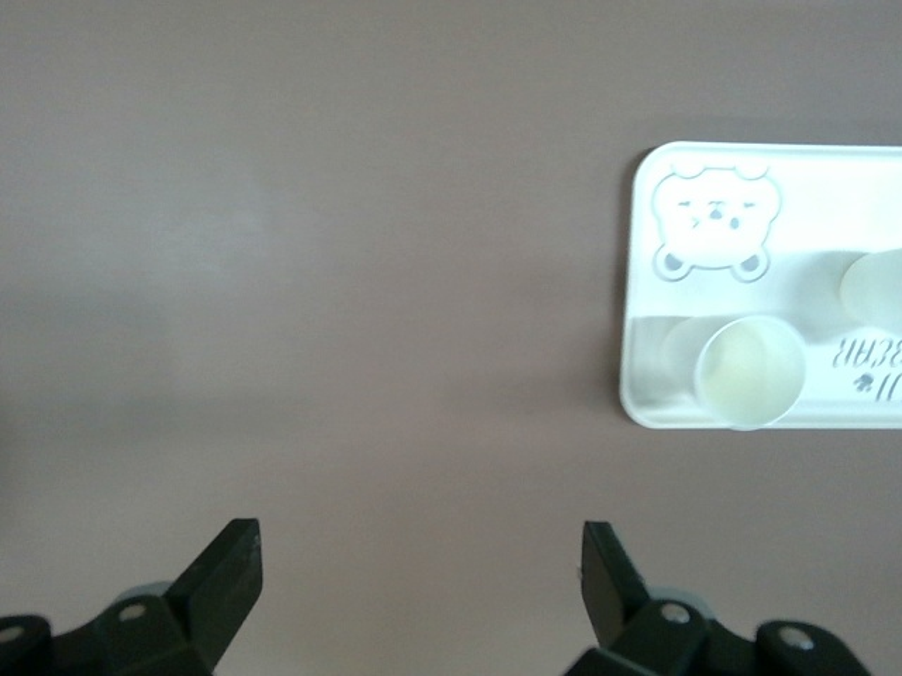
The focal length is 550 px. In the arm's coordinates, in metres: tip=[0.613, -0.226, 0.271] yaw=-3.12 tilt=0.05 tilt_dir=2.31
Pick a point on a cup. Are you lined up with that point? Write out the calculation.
Cup: pixel (740, 365)
Spot straight below the gripper: (431, 378)
Offset right in the picture ≈ 0.244 m
Offset up in the picture ≈ 0.007 m
Picture right, in the arm's axes = (cos(yaw), sin(yaw)) = (cos(-3.12), sin(-3.12)) = (-1.000, -0.022)
Picture up, in the arm's axes = (-sin(yaw), cos(yaw)) = (0.022, -1.000)
Move = offset right × picture right + offset up × picture up = 0.244 × (-1.000, -0.022) + 0.007 × (0.022, -1.000) = (-0.244, -0.012) m
Goal = tip + move = (0.613, -0.226) + (-0.244, -0.012) = (0.369, -0.238) m
Length of the move = √((-0.244)² + (-0.012)²) = 0.244 m
Lined up (within 0.02 m)? 0.244 ≥ 0.02, so no
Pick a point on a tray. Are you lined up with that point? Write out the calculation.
Tray: pixel (799, 211)
Spot straight below the gripper: (431, 378)
Offset right in the picture ≈ 0.293 m
Offset up in the picture ≈ 0.126 m
Picture right, in the arm's axes = (cos(yaw), sin(yaw)) = (cos(-3.12), sin(-3.12)) = (-1.000, -0.022)
Picture up, in the arm's axes = (-sin(yaw), cos(yaw)) = (0.022, -1.000)
Move = offset right × picture right + offset up × picture up = 0.293 × (-1.000, -0.022) + 0.126 × (0.022, -1.000) = (-0.290, -0.132) m
Goal = tip + move = (0.613, -0.226) + (-0.290, -0.132) = (0.323, -0.358) m
Length of the move = √((-0.290)² + (-0.132)²) = 0.319 m
Lined up (within 0.02 m)? 0.319 ≥ 0.02, so no
